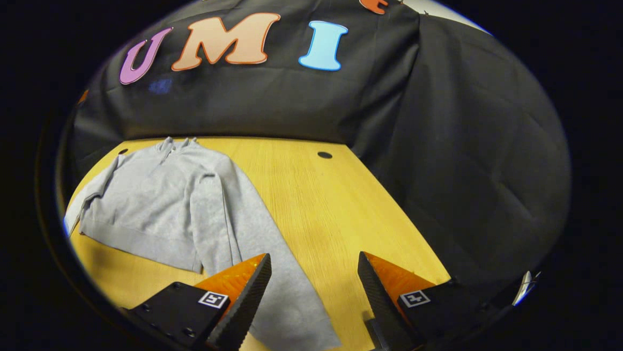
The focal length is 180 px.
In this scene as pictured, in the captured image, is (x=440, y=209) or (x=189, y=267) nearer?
(x=189, y=267)

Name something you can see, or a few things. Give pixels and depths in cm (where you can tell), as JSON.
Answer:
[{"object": "grey garment", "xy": [155, 202]}, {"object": "wooden table", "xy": [321, 212], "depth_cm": 37.0}, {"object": "black cloth wall", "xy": [455, 148], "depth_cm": 50.5}]

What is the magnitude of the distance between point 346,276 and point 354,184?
0.32 metres

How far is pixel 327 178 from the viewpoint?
50.7 cm

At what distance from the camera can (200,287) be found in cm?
6.5

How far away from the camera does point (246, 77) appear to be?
526 millimetres

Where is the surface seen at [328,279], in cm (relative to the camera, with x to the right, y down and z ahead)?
(2.6, 18.6, 22.3)

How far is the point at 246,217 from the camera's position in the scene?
30.3cm

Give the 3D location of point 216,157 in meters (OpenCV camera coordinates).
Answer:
(-0.273, -0.061, 0.437)

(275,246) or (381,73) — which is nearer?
(275,246)

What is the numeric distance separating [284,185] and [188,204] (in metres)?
0.24

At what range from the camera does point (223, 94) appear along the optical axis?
537 mm

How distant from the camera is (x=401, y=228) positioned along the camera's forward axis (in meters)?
0.35

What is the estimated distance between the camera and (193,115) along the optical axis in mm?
545

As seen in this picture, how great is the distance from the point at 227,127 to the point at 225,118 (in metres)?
0.04

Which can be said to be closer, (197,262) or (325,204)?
(197,262)

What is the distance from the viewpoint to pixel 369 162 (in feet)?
2.88

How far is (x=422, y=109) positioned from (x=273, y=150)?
700 millimetres
